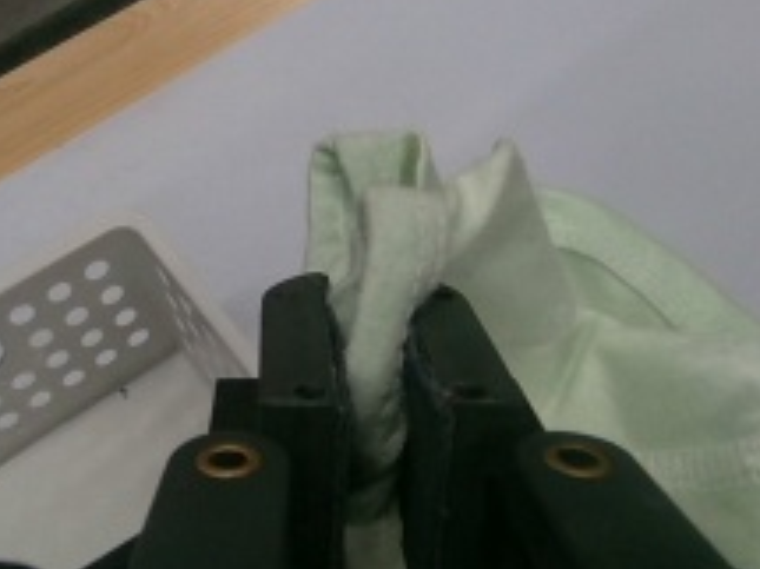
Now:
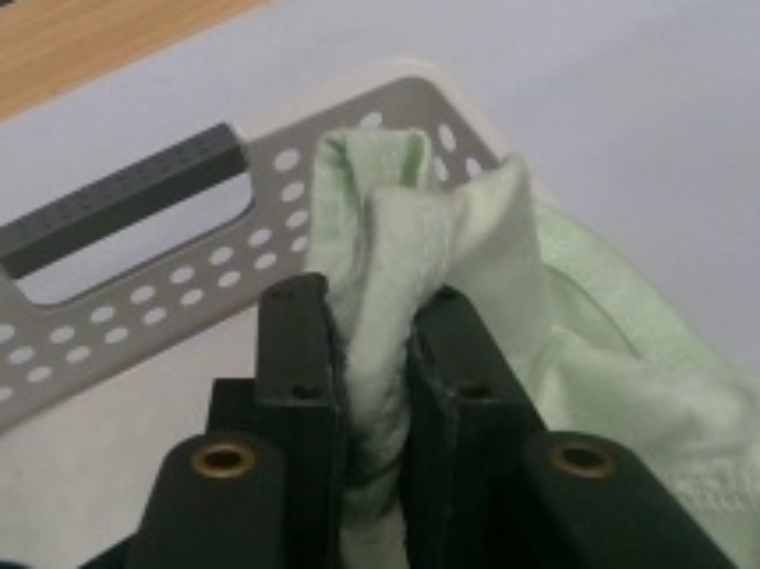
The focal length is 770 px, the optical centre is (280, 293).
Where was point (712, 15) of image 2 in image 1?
[456, 111]
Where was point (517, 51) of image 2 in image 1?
[285, 164]
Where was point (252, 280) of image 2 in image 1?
[34, 418]
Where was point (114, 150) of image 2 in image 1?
out of view
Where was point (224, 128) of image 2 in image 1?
out of view
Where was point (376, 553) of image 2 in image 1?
moved
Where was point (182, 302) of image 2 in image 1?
out of view
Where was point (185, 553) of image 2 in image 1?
on the gripper
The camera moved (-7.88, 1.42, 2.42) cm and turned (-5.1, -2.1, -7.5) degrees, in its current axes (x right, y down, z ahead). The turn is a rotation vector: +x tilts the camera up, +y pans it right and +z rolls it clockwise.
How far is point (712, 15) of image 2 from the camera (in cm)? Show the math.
Match in image 1: (456, 111)
Lens distortion: small
With the camera's turn undone = (456, 111) rotated by (5.1, 2.1, 7.5) degrees = (518, 62)
Disparity in x = 518 - 712 = -194 px
Pixels from centre = 518 - 280 = 238 px
Depth = (focal length * move right - pixels from centre * move ahead) / disparity = (770 * (-7.88) - 238 * 2.42) / (-194) = (-6067.6 - 575.96) / (-194) = -6643.56 / (-194) = 34.2 cm
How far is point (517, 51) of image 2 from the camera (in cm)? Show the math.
Match in image 1: (285, 164)
Lens distortion: small
With the camera's turn undone = (285, 164) rotated by (5.1, 2.1, 7.5) degrees = (335, 96)
Disparity in x = 335 - 517 = -182 px
Pixels from centre = 335 - 280 = 55 px
Depth = (focal length * move right - pixels from centre * move ahead) / disparity = (770 * (-7.88) - 55 * 2.42) / (-182) = (-6067.6 - 133.1) / (-182) = -6200.7 / (-182) = 34.1 cm
